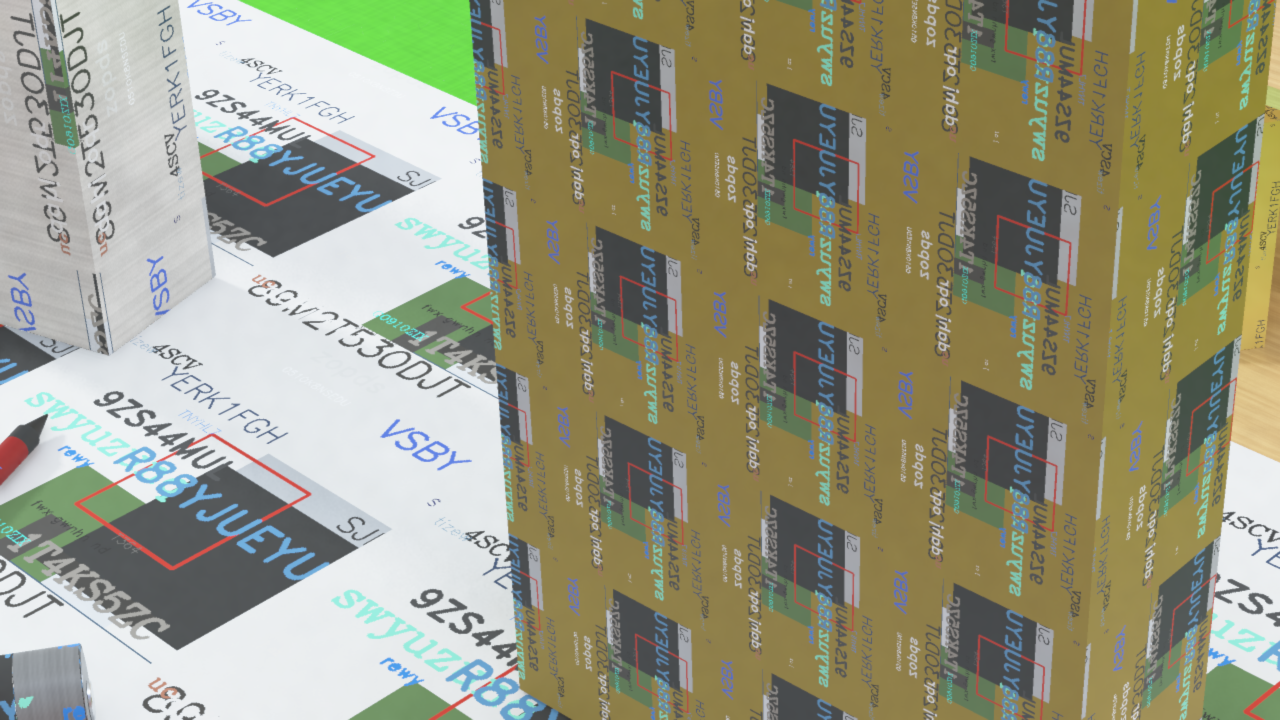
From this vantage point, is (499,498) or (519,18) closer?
(519,18)

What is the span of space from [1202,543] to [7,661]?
0.333m

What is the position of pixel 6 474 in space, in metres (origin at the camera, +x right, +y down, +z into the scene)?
(-0.209, 0.038, 0.865)

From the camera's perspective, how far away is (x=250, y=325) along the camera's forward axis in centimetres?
95.0

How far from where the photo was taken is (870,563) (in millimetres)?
635

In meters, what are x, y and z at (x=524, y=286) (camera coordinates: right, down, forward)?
(-0.030, -0.019, 0.684)

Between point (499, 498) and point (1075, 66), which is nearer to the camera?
point (1075, 66)

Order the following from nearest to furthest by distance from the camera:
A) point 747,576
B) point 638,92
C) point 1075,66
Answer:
point 1075,66, point 638,92, point 747,576

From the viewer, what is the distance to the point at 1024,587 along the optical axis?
23.67 inches

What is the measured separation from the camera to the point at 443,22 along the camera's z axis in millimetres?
2689

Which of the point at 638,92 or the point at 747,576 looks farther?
the point at 747,576

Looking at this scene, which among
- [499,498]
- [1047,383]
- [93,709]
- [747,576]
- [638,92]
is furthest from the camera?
[499,498]

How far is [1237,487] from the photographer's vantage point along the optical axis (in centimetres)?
84.3

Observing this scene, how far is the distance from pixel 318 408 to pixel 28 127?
0.138 meters

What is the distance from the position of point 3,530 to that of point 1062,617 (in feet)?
1.284

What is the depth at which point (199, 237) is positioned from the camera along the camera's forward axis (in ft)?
3.167

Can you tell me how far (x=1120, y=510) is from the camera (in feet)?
1.916

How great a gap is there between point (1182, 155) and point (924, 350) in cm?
7.7

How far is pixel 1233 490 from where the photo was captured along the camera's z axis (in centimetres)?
84.2

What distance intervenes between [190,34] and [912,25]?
66.9 centimetres

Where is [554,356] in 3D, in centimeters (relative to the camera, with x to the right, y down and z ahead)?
(-2.2, -0.1, 68.8)

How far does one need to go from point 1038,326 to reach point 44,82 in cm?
43.6

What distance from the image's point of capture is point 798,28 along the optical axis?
0.576 metres
